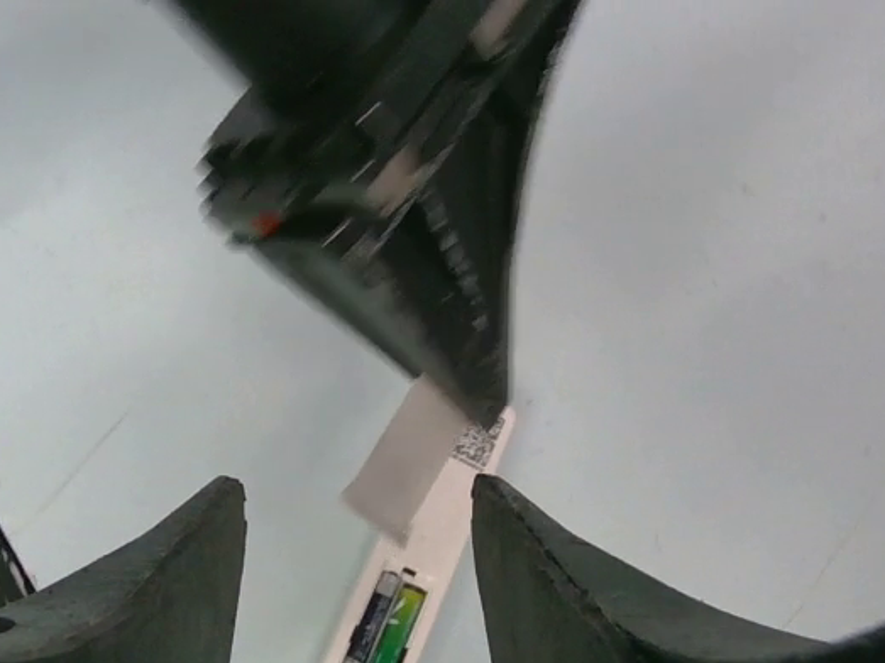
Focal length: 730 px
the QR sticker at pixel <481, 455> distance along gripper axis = 4.6 inches
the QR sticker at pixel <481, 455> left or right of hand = Right
